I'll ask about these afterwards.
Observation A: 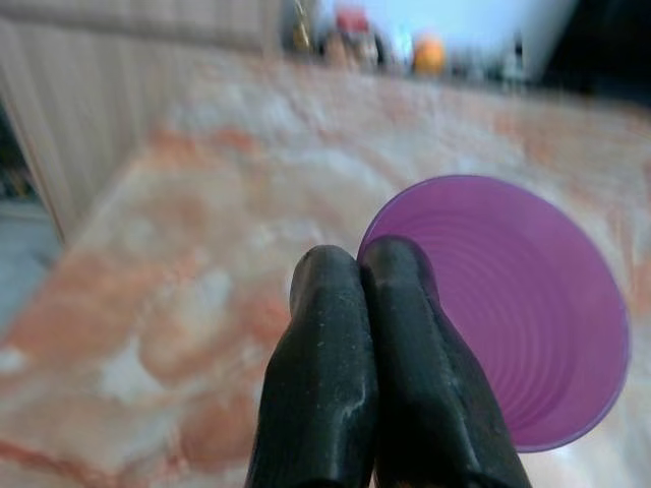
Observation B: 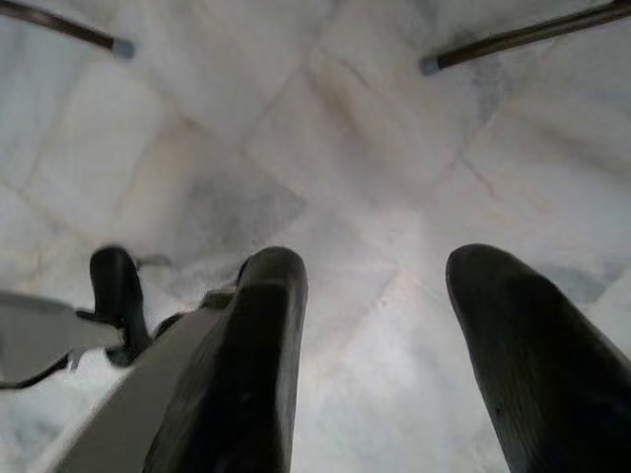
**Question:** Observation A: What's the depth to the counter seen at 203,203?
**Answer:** Approximately 37.1cm

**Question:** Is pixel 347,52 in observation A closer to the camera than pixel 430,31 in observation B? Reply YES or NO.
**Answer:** NO

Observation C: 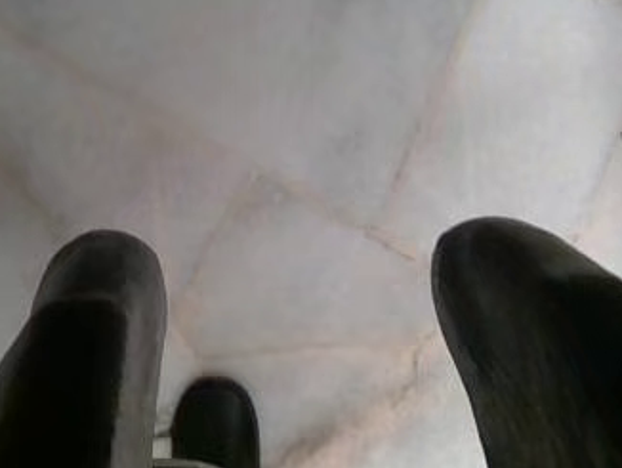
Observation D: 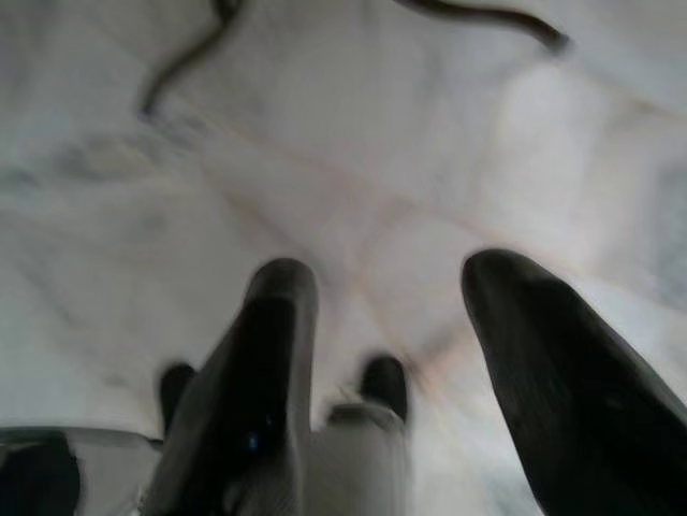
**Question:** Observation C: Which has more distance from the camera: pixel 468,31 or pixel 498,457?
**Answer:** Pixel 468,31

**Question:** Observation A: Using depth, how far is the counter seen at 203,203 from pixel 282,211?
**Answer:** Approximately 7.1cm

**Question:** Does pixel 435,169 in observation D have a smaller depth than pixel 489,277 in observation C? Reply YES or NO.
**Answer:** NO

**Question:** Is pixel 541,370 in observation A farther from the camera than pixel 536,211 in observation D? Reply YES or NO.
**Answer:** NO

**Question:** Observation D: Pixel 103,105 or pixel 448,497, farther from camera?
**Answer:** Pixel 103,105

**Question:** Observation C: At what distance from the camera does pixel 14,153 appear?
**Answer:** Approximately 62.3cm

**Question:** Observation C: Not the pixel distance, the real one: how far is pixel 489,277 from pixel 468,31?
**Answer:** Approximately 58.4cm

